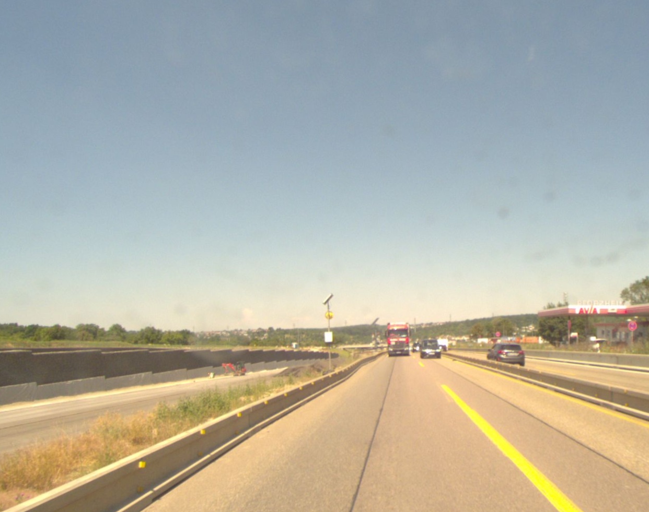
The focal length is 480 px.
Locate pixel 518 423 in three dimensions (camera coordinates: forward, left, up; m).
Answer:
(8.21, -3.72, -3.11)

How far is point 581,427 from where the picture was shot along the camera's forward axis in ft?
25.0

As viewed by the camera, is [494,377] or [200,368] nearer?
[494,377]

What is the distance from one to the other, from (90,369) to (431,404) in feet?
173

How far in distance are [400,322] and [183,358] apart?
3751cm

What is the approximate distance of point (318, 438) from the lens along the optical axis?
8182mm

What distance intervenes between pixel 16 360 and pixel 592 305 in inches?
2217

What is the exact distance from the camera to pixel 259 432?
340 inches

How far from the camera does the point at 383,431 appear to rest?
8.31 metres

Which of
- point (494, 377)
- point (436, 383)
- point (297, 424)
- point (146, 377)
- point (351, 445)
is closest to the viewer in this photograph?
point (351, 445)

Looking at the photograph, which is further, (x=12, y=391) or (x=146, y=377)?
(x=146, y=377)

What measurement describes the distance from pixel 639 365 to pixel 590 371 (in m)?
2.23

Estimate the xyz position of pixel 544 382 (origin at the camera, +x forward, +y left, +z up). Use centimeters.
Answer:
(1366, -700, -385)

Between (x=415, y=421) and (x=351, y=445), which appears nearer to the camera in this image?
(x=351, y=445)

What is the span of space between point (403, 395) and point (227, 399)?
7104mm

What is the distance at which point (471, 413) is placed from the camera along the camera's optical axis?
970cm

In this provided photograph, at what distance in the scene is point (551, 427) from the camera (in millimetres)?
7688

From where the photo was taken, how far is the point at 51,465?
9.25 m

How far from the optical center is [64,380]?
51545mm

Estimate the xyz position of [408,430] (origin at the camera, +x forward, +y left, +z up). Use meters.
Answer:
(8.25, -1.58, -3.17)

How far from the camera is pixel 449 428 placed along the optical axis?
810 centimetres

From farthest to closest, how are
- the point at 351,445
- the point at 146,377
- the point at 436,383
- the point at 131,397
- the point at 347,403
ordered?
the point at 146,377 → the point at 131,397 → the point at 436,383 → the point at 347,403 → the point at 351,445

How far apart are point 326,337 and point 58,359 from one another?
41.6m
